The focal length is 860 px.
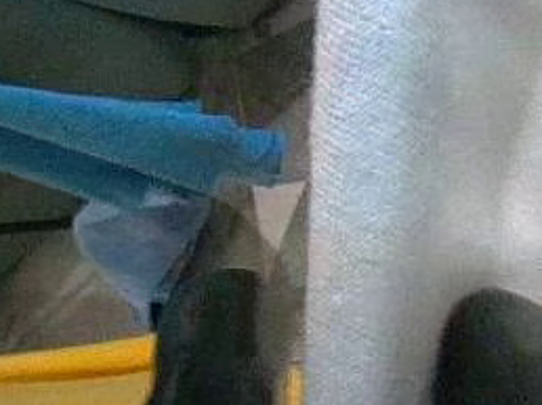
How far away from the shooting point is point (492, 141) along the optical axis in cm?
8.8

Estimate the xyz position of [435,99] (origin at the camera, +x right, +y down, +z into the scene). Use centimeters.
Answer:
(1.4, -0.9, 7.4)

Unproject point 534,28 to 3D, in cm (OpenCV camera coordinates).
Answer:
(2.7, -1.8, 8.7)

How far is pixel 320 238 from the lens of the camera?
74 millimetres

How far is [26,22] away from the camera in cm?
106.2

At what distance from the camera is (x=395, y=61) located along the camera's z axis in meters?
0.070

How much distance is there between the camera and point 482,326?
8.1 centimetres

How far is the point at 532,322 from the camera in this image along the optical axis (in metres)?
0.079

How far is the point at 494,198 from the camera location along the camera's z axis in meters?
0.091

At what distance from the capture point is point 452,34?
0.253 ft

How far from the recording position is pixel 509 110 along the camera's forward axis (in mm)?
89
